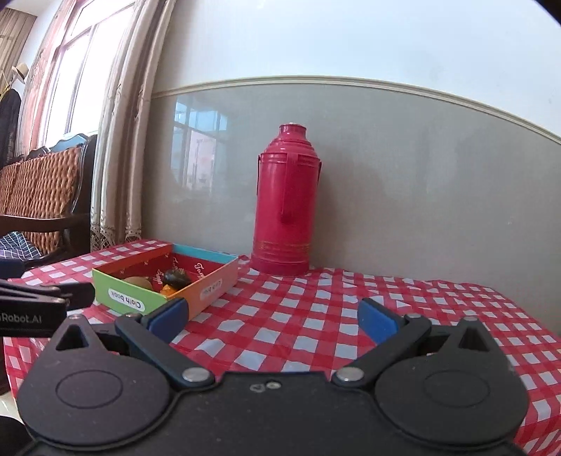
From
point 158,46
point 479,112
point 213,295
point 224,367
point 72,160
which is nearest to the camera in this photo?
point 224,367

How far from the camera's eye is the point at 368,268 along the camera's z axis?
0.704m

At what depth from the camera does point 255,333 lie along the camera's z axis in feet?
1.164

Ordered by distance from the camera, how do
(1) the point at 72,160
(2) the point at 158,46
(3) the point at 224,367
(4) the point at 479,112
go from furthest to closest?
(1) the point at 72,160 > (2) the point at 158,46 > (4) the point at 479,112 > (3) the point at 224,367

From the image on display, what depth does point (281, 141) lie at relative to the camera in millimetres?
595

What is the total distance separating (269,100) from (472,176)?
65.5 centimetres

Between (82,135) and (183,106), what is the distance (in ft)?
1.815

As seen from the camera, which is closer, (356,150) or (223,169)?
(356,150)

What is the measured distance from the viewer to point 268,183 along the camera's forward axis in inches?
23.57

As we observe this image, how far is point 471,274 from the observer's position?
2.012 feet

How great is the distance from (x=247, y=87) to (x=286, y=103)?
147 mm

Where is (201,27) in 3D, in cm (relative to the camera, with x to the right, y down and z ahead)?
(-28.9, -84.0, 76.2)

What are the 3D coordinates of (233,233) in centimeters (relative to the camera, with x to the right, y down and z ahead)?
(-12.5, -1.4, 80.6)

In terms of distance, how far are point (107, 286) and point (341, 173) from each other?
62.3cm

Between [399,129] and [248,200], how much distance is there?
49.6cm

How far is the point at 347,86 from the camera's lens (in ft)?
2.140

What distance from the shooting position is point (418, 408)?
40mm

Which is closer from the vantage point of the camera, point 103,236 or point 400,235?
point 400,235

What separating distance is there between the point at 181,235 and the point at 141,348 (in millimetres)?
849

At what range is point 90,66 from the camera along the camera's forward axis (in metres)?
1.056

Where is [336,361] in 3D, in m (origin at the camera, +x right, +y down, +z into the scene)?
(0.079, 0.157, 0.296)

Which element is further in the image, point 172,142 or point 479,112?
point 172,142

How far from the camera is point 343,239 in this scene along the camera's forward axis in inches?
28.15
